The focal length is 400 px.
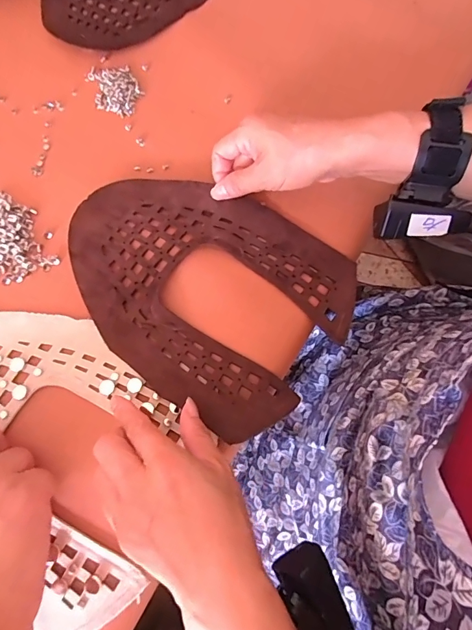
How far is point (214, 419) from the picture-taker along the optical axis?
0.303 meters

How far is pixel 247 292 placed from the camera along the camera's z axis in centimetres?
35.1

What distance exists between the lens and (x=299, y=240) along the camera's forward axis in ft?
1.188

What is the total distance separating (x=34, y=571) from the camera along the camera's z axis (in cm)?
22.5

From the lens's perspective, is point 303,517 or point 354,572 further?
point 303,517

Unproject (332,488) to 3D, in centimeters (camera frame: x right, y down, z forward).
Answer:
(8.0, 14.4, 33.1)

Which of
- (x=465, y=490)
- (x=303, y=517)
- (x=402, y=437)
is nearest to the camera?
(x=465, y=490)

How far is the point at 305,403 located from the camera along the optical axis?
1.537 feet

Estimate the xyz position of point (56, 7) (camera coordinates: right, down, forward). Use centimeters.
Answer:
(-19.1, -32.5, 42.2)

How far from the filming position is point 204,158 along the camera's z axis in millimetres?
378

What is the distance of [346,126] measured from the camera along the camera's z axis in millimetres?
294

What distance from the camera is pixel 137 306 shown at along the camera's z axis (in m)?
0.334

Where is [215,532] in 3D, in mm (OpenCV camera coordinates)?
(-11, 121, 223)

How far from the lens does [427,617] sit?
0.557ft

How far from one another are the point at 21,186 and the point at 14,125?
0.238 feet

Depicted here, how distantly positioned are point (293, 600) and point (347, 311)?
0.214 metres

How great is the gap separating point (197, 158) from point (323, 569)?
0.351 meters

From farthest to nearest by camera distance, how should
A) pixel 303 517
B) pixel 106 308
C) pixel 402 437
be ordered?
pixel 303 517, pixel 106 308, pixel 402 437

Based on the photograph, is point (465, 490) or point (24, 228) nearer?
point (465, 490)

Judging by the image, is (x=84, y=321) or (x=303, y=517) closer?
(x=84, y=321)

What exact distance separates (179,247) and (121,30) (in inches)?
10.21

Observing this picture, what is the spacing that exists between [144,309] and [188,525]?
17.0cm

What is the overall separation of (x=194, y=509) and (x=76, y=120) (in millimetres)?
371
